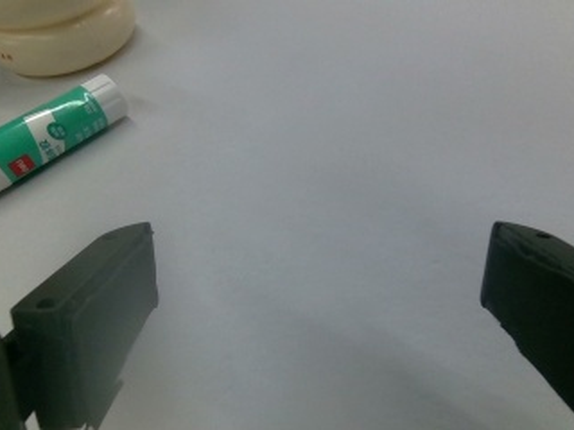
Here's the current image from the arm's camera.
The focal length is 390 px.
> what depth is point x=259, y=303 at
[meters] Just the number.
0.147
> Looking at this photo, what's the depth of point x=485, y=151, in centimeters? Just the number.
18.8
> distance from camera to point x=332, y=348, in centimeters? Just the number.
13.5
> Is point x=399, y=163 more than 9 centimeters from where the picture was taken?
yes
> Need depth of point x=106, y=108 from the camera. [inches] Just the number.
8.2
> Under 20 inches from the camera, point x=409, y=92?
yes
